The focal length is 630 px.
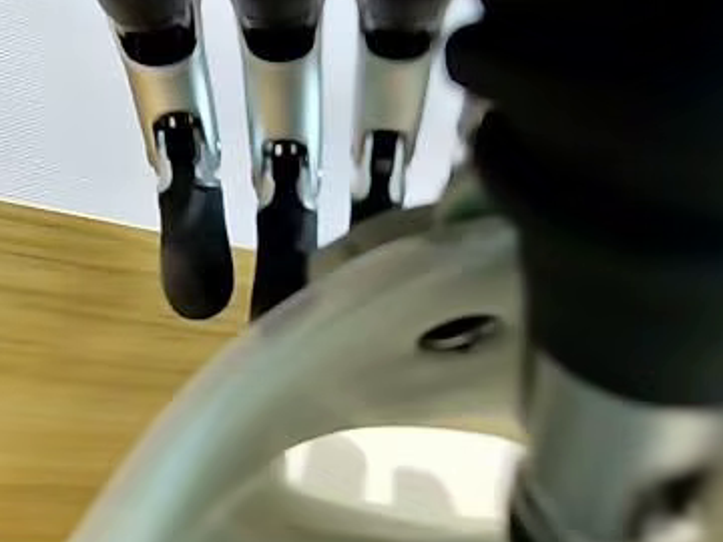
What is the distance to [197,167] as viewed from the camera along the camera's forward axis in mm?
146

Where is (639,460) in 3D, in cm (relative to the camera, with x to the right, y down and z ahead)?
(3.2, 2.2, 7.2)

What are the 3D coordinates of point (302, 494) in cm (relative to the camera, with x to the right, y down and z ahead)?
(-1.1, 4.1, 11.5)

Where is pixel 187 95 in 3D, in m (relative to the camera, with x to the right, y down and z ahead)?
(-0.038, -0.039, 0.141)

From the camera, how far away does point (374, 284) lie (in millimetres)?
85

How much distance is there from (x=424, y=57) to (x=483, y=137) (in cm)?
6.2

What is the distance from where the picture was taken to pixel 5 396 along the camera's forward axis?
0.395ft

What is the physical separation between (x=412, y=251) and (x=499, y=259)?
0.01 metres

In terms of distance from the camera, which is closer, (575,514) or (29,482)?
(575,514)

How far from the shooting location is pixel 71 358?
12.6 cm

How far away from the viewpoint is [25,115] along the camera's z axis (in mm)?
153

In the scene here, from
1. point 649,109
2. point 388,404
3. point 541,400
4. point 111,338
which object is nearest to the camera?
point 649,109

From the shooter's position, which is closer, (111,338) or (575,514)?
(575,514)

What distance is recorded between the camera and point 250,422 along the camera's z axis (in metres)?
0.10

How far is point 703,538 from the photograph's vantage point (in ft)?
0.38

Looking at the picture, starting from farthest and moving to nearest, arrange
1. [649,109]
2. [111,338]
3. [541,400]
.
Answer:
[111,338] → [541,400] → [649,109]

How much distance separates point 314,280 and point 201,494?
38 millimetres

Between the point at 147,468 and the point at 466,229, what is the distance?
0.191 ft

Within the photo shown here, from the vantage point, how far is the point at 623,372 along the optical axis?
0.209 ft

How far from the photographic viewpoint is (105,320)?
0.13 meters

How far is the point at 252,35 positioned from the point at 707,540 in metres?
0.13

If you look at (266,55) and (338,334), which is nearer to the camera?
(338,334)

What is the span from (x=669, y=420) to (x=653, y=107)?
0.122 ft
